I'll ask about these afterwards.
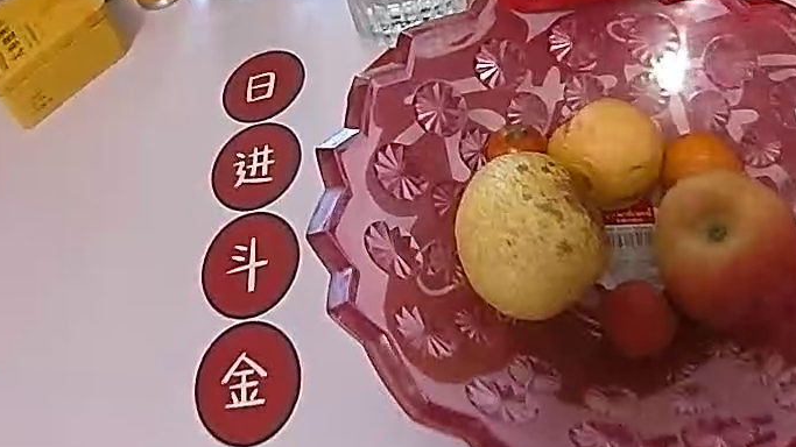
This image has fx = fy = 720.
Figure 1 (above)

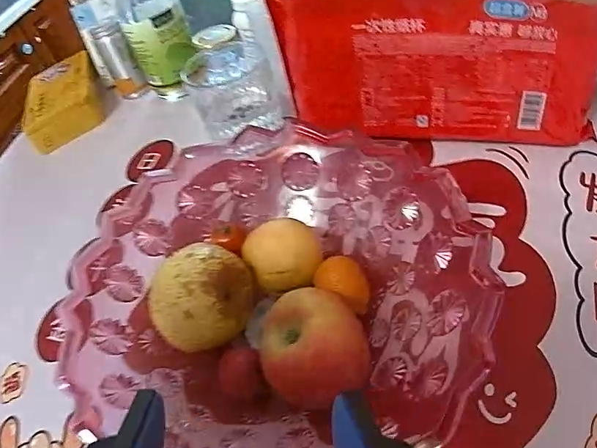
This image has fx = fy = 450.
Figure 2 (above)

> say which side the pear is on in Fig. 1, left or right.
right
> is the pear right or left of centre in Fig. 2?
left
